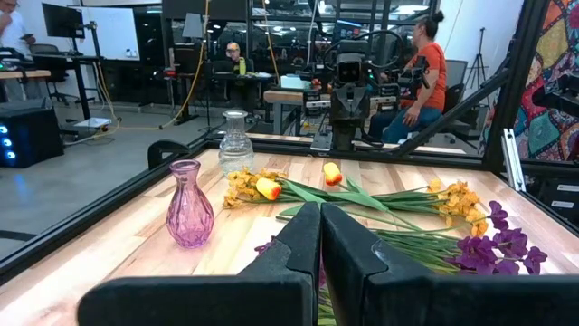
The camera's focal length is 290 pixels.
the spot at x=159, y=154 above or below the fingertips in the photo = above
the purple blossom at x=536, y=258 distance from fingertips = 14.1 in
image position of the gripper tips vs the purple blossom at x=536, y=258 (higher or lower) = higher
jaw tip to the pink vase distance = 11.7 in
